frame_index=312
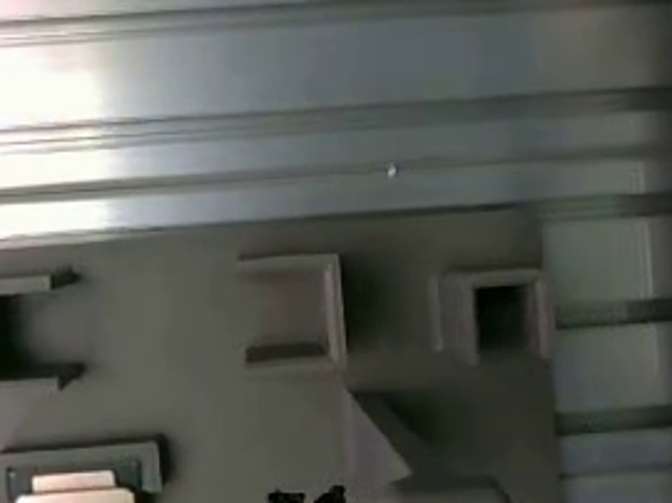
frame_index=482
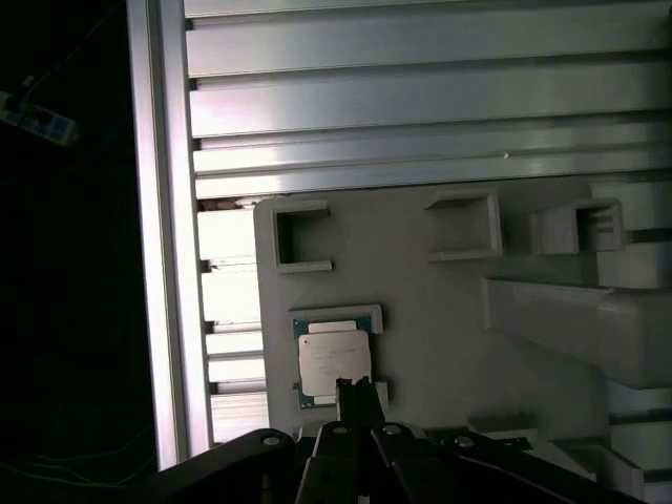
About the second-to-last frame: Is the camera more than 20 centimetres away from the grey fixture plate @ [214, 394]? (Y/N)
Y
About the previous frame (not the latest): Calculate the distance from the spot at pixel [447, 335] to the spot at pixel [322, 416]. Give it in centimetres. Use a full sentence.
The straight-line distance between the spot at pixel [447, 335] and the spot at pixel [322, 416] is 5.4 centimetres.
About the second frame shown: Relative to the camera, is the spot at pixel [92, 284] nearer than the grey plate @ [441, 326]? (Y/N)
N
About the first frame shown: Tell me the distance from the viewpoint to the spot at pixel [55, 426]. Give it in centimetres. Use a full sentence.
Judging by eye, the spot at pixel [55, 426] is 35.1 centimetres from the camera.
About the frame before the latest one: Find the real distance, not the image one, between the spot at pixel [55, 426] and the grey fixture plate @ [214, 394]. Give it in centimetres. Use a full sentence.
Between the spot at pixel [55, 426] and the grey fixture plate @ [214, 394], the distance is 5.9 centimetres.
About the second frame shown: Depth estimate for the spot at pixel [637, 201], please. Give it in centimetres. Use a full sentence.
The estimated depth of the spot at pixel [637, 201] from the camera is 27.0 centimetres.
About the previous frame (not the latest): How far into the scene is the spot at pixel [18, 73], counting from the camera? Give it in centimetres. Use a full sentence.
Relative to the camera, the spot at pixel [18, 73] sits at a depth of 35.2 centimetres.
